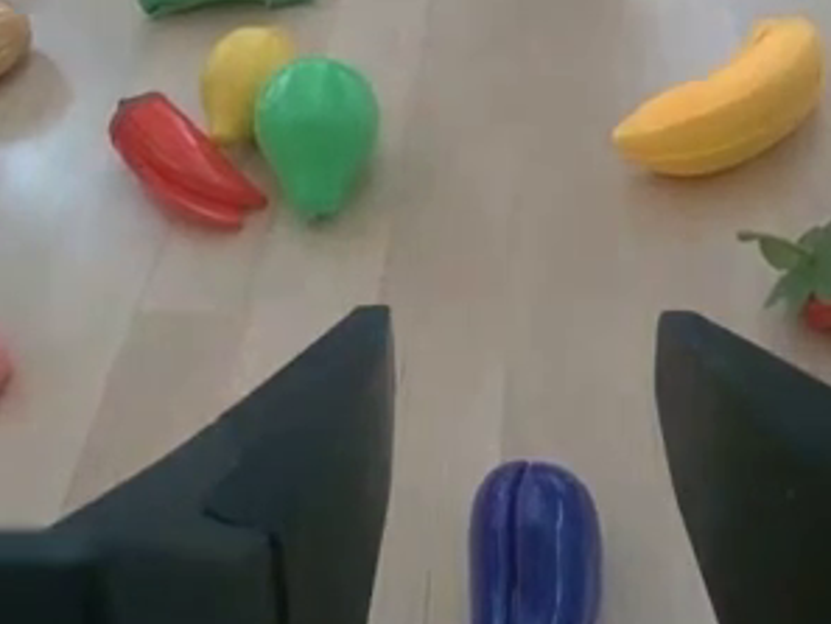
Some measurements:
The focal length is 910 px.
Prompt: If the lemon had to be moved to sit on the centre marker, should it go left or right?
Response: Right

Prompt: With x growing to the right, is centre_x minus the lemon's x greater than zero?
Response: Yes

Prompt: With fake shallow focus locked on the nearest part of the scene, which of the purple eggplant or the lemon would look crisper?
Response: The purple eggplant

Prompt: Counting pixel rows from the top of the image, which of the lemon or the purple eggplant has the higher row index?
Response: The purple eggplant

Prompt: Someone behind the camera has a finger on the purple eggplant. Should I tell them to slide it left or right to reach the red pepper seen at x=183, y=160?
Response: Left

Prompt: Poking the red pepper seen at x=183, y=160 so it drifts toward the purple eggplant: left or right side, as the camera sees it?
Response: Left

